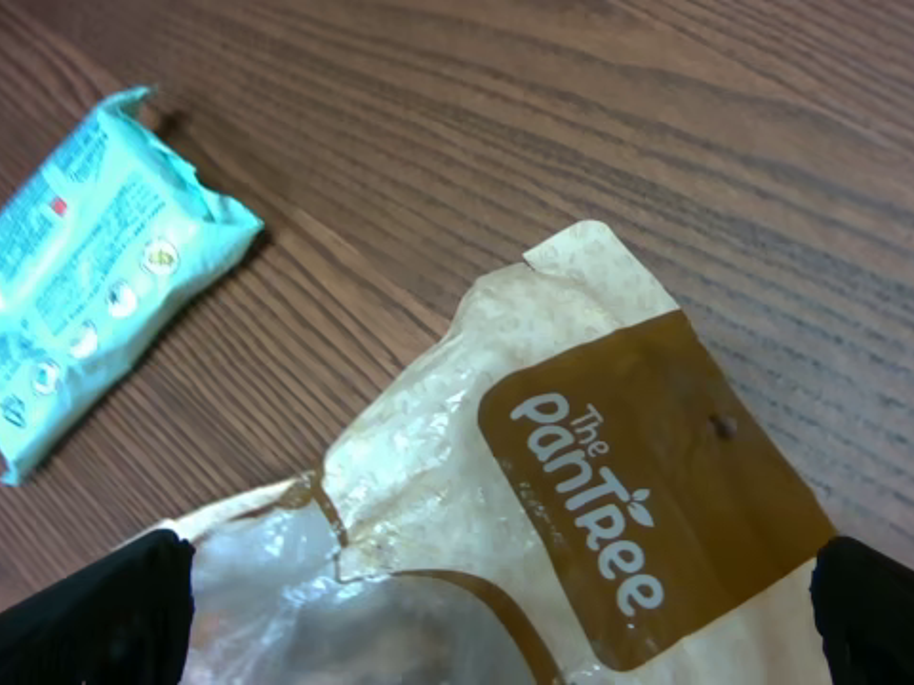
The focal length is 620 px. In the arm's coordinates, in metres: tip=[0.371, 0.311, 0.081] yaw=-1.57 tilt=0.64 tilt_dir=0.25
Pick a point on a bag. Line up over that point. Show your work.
Bag: pixel (619, 478)
Where the gripper would land: (549, 536)
Offset right in the image ~ 0.015 m
Offset up in the image ~ 0.012 m
Image right, in the arm's axes = (cos(yaw), sin(yaw)) = (cos(-1.57), sin(-1.57)) = (0.001, -1.000)
Image up, in the arm's axes = (-sin(yaw), cos(yaw)) = (1.000, 0.001)
Move = offset right * image right + offset up * image up = 0.015 * (0.001, -1.000) + 0.012 * (1.000, 0.001) = (0.012, -0.015) m
New position = tip + move = (0.371, 0.311) + (0.012, -0.015) = (0.383, 0.296) m
Distance to move = sqrt(0.012**2 + (-0.015)**2) = 0.019 m
Lined up to begin with (within 0.02 m)? 0.019 < 0.02, so yes
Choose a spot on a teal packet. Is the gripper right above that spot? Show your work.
Teal packet: pixel (77, 276)
Where the gripper would land: (549, 536)
Offset right in the image ~ -0.162 m
Offset up in the image ~ 0.075 m
Image right, in the arm's axes = (cos(yaw), sin(yaw)) = (cos(-1.57), sin(-1.57)) = (0.001, -1.000)
Image up, in the arm's axes = (-sin(yaw), cos(yaw)) = (1.000, 0.001)
Move = offset right * image right + offset up * image up = -0.162 * (0.001, -1.000) + 0.075 * (1.000, 0.001) = (0.075, 0.162) m
New position = tip + move = (0.371, 0.311) + (0.075, 0.162) = (0.446, 0.473) m
Distance to move = sqrt(0.075**2 + 0.162**2) = 0.179 m
Lined up (within 0.02 m)? 0.179 >= 0.02, so no
